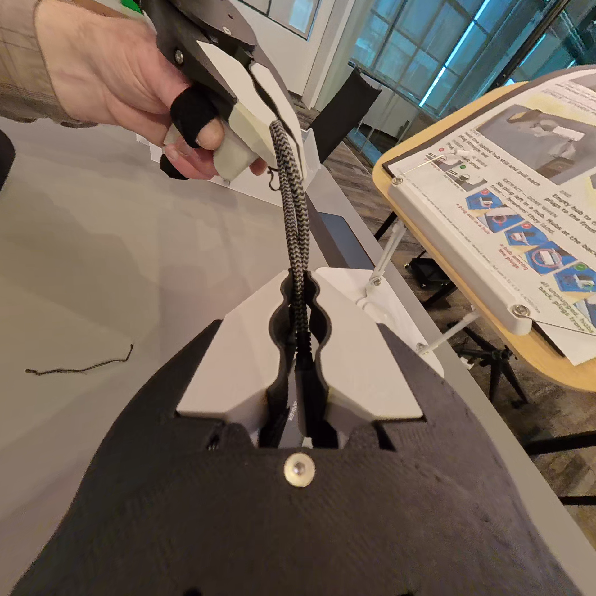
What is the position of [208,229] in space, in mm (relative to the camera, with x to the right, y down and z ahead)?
(-137, -105, 384)

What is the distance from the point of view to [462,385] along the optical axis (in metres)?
0.40

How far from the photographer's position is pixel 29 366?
20.1 cm

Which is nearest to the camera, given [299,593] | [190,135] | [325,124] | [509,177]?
[299,593]

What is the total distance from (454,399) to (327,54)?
562.4 cm

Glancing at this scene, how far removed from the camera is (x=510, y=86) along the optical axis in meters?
0.33

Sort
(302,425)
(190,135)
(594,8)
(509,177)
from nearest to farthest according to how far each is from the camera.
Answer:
(302,425), (190,135), (509,177), (594,8)

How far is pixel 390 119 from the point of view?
15.372 feet

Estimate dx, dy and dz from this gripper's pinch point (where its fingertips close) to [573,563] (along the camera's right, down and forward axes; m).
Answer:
(0.309, 0.313, 0.128)

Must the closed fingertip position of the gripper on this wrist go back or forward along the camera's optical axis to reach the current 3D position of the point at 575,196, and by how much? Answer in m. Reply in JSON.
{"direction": "forward", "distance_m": 0.087}

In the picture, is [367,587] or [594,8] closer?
[367,587]

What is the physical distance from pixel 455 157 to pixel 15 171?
1.780 feet

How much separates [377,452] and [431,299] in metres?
2.12

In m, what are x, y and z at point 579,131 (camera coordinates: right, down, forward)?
(0.299, -0.177, 0.266)

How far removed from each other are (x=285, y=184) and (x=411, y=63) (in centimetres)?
642.3

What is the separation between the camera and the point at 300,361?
0.403ft

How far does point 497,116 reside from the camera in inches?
12.13

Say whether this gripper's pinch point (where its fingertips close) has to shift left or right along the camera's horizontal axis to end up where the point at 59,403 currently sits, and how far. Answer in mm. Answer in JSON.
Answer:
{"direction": "left", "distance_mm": 186}

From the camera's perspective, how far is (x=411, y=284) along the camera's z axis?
2127 mm

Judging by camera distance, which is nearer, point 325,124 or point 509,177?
point 509,177

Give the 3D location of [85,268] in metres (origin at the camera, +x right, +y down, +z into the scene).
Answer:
(-0.229, -0.032, 0.269)

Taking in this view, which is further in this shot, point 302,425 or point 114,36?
point 114,36

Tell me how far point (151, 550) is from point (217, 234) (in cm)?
38.4

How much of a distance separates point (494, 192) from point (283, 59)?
5.51 meters

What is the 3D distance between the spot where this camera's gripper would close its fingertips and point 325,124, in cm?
133.5

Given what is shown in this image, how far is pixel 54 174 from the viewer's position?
0.33 m

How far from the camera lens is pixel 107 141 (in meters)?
0.41
